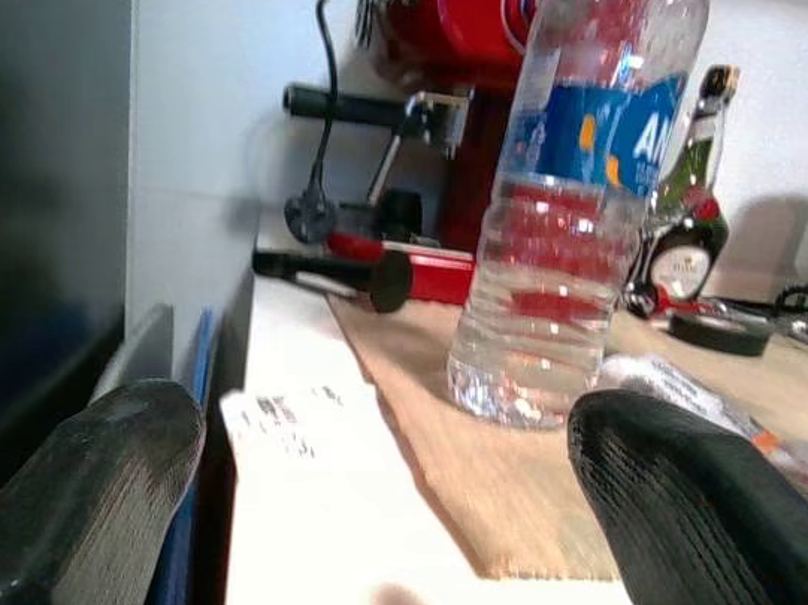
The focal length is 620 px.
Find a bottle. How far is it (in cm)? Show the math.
Location: (574, 215)
Endpoints: (495, 181), (645, 219)
Size in pixels = sqrt((645 - 495)^2 + (219 - 181)^2) = 155 px
Physical size: about 5.9 cm
Distance = focal length * physical size / size in pixels = 620 * 5.9 / 155 = 23.6 cm
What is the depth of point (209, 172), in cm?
66.2
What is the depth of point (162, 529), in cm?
8.8
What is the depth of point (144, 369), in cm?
57.9
